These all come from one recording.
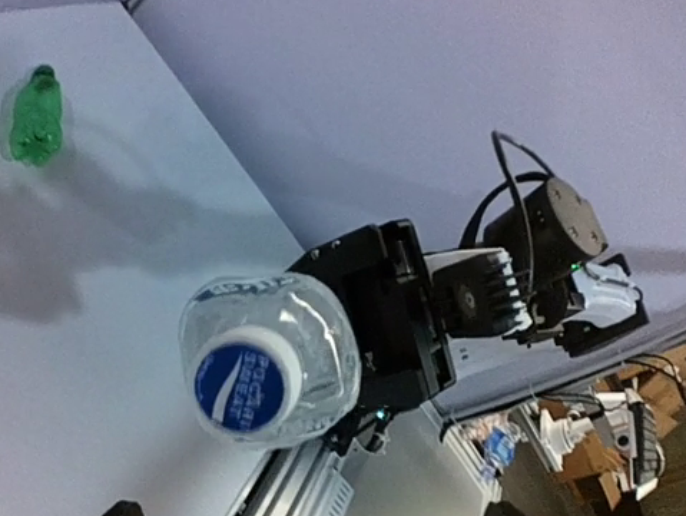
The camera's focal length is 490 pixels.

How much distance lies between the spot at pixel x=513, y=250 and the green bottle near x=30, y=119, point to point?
0.480 m
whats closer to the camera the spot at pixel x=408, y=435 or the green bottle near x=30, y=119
the green bottle near x=30, y=119
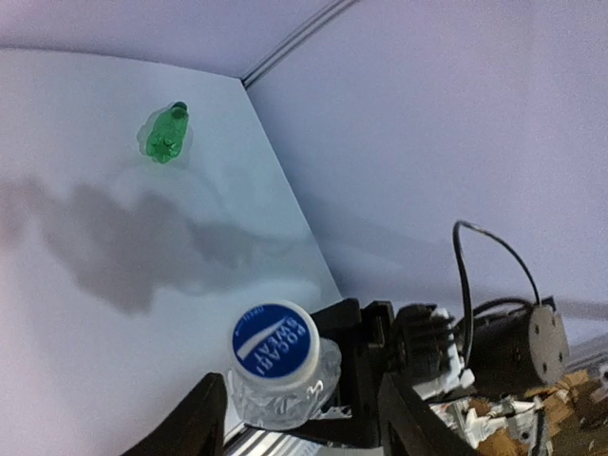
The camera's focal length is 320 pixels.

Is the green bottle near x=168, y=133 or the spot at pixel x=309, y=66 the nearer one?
the green bottle near x=168, y=133
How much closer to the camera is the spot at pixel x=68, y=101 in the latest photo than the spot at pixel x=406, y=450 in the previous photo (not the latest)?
0.405 m
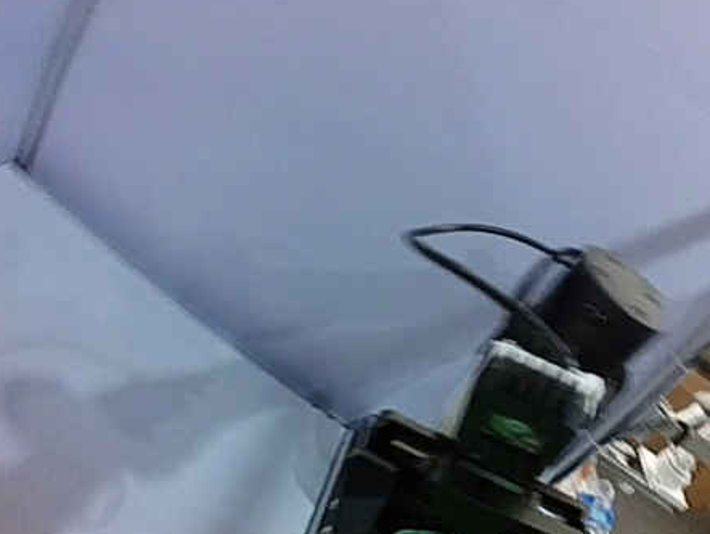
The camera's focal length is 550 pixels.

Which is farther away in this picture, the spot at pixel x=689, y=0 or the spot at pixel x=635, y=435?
the spot at pixel x=635, y=435
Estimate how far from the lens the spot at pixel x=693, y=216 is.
0.633 m
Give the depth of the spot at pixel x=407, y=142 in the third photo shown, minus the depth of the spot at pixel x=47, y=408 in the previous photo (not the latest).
0.448 m
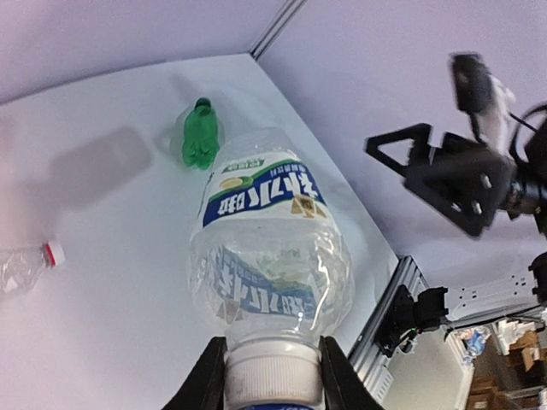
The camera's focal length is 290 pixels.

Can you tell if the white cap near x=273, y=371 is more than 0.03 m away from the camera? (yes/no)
yes
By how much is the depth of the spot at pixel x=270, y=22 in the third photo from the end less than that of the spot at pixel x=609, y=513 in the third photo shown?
0.267 m
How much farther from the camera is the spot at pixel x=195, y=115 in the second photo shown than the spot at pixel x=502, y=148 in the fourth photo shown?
0.443 m
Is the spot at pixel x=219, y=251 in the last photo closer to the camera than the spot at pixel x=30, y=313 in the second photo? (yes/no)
yes
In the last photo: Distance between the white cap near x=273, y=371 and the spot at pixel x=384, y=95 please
0.683 m
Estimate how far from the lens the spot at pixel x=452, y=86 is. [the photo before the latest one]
0.655 m
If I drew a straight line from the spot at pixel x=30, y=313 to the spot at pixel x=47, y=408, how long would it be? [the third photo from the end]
0.111 m
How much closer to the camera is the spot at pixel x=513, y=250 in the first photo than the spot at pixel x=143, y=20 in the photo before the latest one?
0.424 m
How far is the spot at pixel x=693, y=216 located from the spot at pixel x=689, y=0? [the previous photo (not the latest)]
0.288 m
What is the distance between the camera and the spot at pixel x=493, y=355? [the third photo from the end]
0.181 m
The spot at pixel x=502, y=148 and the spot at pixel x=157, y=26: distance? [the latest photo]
0.554 m
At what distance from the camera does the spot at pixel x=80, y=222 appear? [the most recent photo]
0.336 m
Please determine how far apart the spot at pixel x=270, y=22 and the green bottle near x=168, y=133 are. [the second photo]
0.401 m
